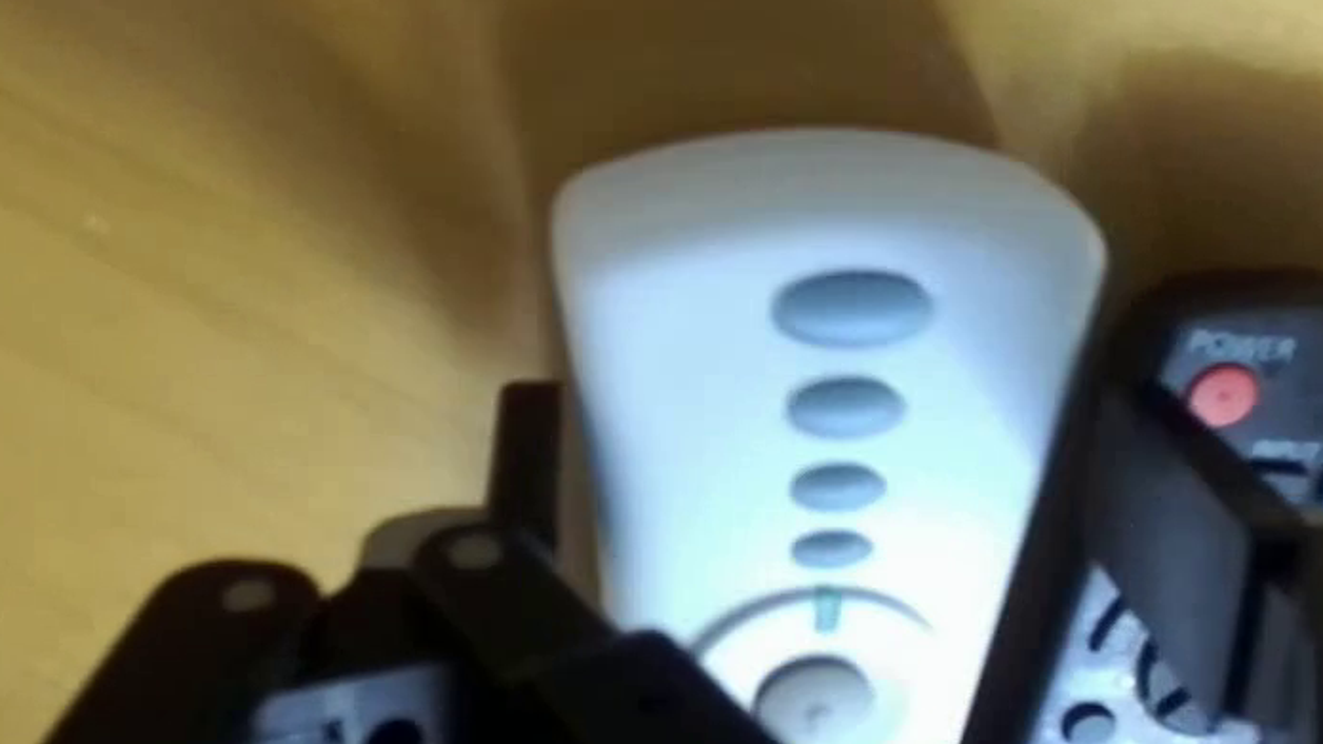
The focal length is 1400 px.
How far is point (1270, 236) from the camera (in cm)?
18.2
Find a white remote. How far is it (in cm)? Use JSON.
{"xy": [827, 282], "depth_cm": 14.2}
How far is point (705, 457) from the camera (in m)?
0.150
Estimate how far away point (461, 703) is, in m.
0.111
